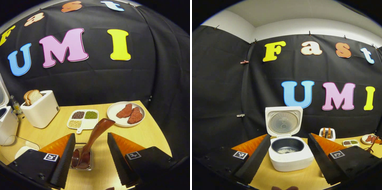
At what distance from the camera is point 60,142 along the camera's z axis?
99 mm

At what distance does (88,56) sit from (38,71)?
42.4 cm

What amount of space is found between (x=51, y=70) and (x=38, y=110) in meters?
0.378

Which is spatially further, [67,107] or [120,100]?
[120,100]

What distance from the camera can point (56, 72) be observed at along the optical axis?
1.860 ft

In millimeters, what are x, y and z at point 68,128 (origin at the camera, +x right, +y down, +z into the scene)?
(-129, 188, 374)

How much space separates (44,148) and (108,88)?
60.6 cm

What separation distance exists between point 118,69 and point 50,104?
1.734ft

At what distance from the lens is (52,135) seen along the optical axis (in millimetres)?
327

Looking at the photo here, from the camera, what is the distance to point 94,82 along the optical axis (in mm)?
615

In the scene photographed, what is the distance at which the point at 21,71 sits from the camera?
50.8 cm

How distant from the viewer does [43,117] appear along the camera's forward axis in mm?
370

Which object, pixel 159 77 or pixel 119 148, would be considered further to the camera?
pixel 159 77

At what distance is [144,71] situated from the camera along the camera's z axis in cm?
58.4

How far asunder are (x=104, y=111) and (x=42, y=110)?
34.6cm

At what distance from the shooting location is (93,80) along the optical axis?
0.607 m

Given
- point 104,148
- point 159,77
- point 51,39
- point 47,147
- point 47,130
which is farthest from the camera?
point 159,77

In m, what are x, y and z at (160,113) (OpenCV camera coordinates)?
(0.606, 0.181, 0.584)

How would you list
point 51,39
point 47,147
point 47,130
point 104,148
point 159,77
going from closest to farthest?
point 47,147 → point 104,148 → point 47,130 → point 51,39 → point 159,77

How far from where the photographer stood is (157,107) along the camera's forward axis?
2.032ft

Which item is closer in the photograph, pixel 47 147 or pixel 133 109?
pixel 47 147

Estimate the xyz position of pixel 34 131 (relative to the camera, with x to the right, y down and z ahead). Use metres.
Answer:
(-0.337, 0.232, 0.337)

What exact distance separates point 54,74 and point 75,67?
17.8 centimetres
